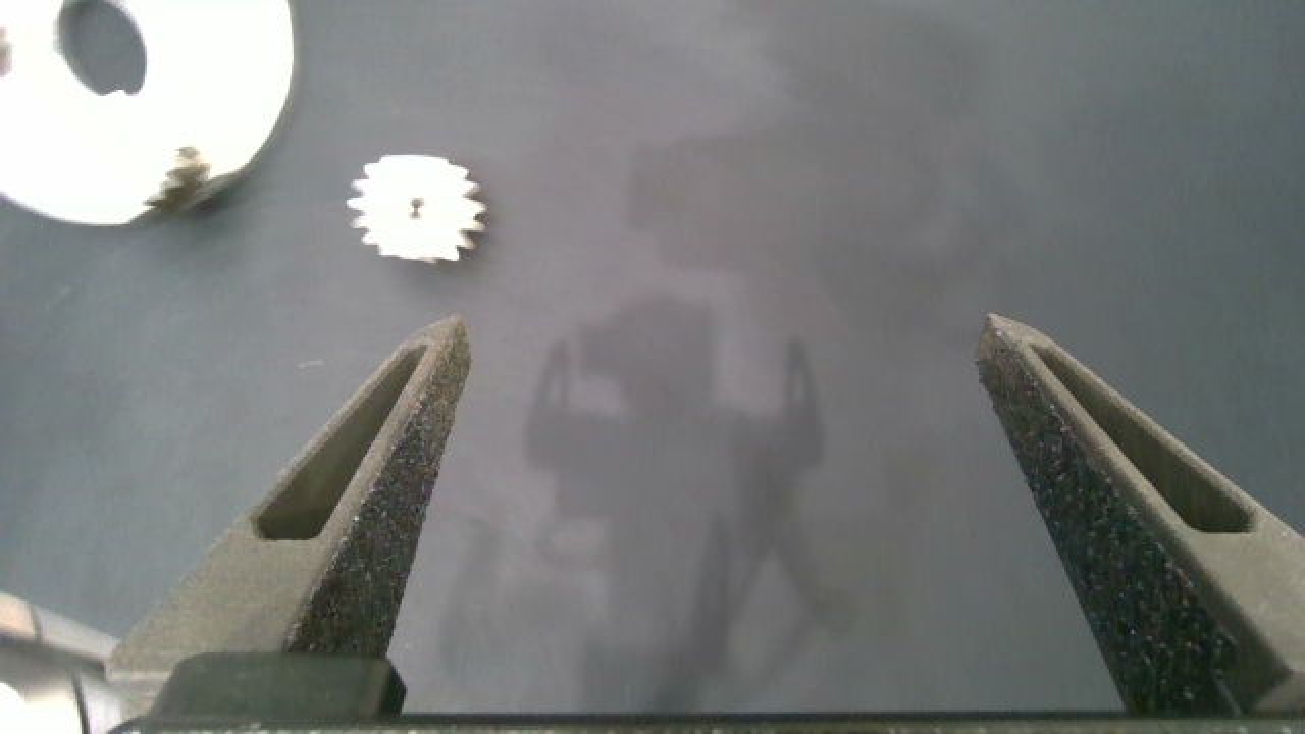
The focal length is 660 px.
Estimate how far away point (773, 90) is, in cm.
28.6
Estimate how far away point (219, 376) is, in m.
0.29
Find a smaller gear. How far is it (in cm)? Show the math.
Pixel: (419, 211)
Edges: (410, 257), (421, 156)
Size in pixels = sqrt((421 - 410)**2 + (257 - 156)**2) = 102 px
True size ~ 4.3 cm
Depth = focal length * true size / size in pixels = 660 * 4.3 / 102 = 27.8 cm
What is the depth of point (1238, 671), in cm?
6.6
